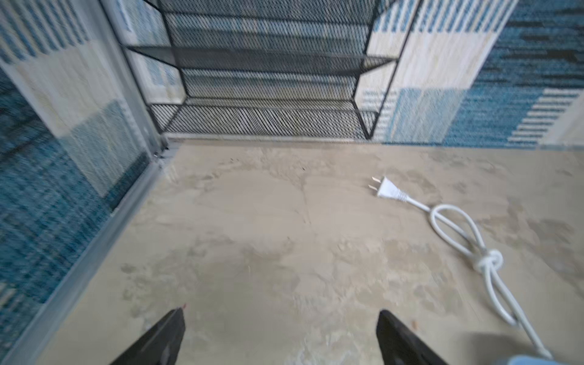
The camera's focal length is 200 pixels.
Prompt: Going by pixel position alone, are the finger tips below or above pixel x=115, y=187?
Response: Below

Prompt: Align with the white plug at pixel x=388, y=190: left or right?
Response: Right

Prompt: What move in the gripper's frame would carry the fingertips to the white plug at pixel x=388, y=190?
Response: 156 mm right, 63 mm down, 196 mm forward

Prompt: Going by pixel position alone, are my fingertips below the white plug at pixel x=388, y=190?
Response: Yes

